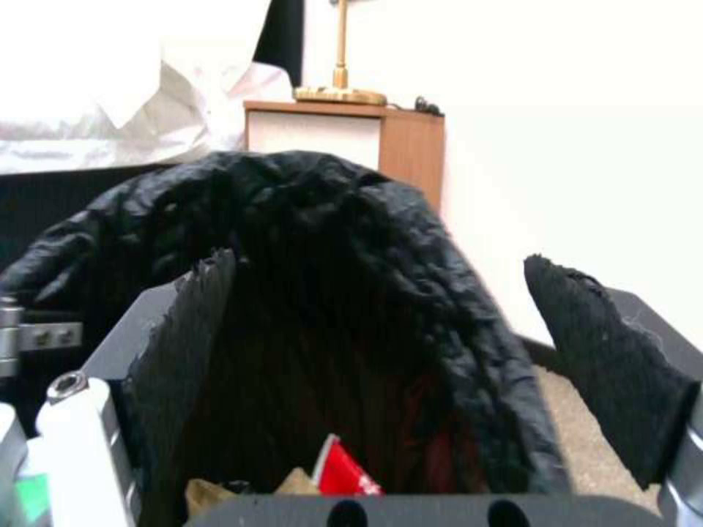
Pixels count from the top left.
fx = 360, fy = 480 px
**Question:** Which one is closer up, the bag @ (315,241) or the spot at pixel (510,291)? Use a full sentence.
**Answer:** Weighing the bag @ (315,241) against the spot at pixel (510,291) for camera distance, the nearer is the bag @ (315,241).

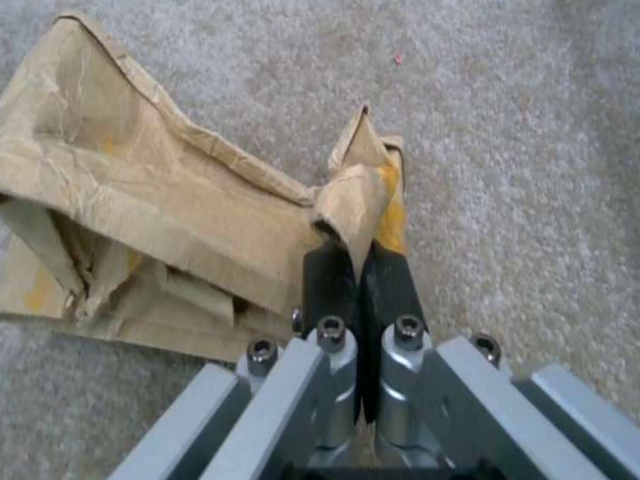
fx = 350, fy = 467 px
**Question:** Which one is closer up, the spot at pixel (299,178) or the spot at pixel (30,69)? Use a full sentence.
**Answer:** Weighing the spot at pixel (299,178) against the spot at pixel (30,69) for camera distance, the nearer is the spot at pixel (30,69).

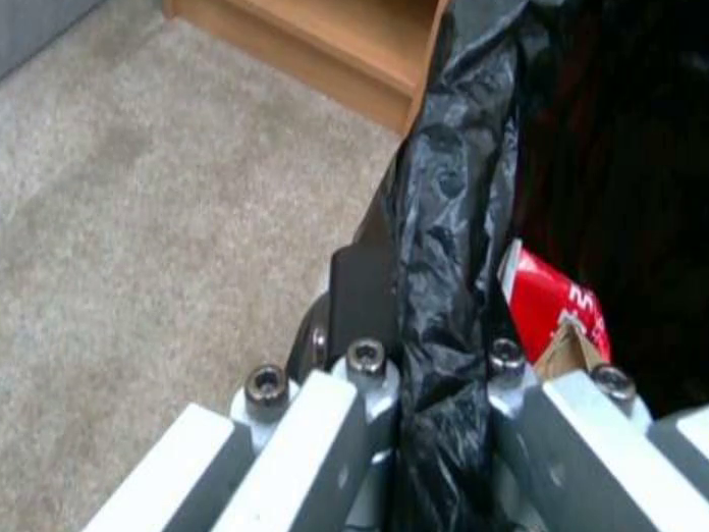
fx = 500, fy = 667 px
**Question:** Which one is closer up, the red wrapper @ (552,305) or the spot at pixel (345,480)? Use a full sentence.
**Answer:** Weighing the red wrapper @ (552,305) against the spot at pixel (345,480) for camera distance, the nearer is the spot at pixel (345,480).

